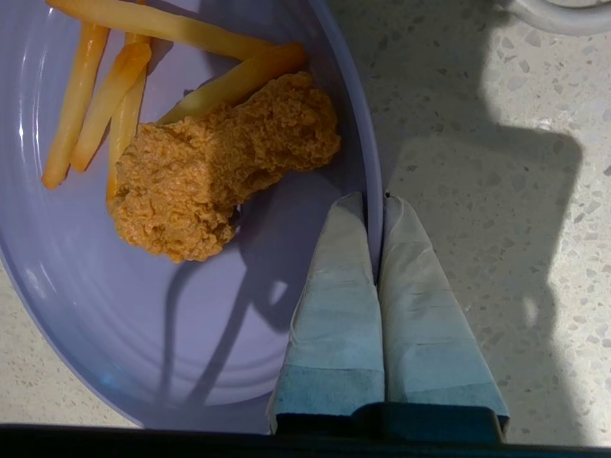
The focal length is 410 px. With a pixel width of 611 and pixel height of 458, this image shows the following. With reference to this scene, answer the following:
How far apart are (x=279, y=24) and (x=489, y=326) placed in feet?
0.480

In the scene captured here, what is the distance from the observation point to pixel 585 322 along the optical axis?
15.2cm

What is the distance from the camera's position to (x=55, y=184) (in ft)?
0.691

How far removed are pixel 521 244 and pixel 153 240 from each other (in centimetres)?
14.8

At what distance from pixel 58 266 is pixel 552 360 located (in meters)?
0.240

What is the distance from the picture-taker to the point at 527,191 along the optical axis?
146 mm

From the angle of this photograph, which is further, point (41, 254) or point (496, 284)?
point (41, 254)

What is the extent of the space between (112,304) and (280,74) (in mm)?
147

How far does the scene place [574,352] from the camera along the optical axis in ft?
0.516

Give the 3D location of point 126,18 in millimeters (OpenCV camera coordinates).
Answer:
(-70, -83, 165)

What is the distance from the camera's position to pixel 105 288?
218 millimetres

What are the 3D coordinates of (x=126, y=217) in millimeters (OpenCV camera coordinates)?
(-74, -5, 175)

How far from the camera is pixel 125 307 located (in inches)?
8.48

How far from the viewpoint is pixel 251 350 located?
0.191 meters

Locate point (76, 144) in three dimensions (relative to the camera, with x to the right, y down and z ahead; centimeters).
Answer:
(-10.9, -4.1, 20.2)

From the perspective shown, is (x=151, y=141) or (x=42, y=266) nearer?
(x=151, y=141)

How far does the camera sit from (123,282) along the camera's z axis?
8.45 inches

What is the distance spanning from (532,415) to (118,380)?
0.195 m

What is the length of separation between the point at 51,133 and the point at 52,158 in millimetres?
18

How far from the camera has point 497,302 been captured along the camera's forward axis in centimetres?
16.3

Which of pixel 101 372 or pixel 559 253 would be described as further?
pixel 101 372
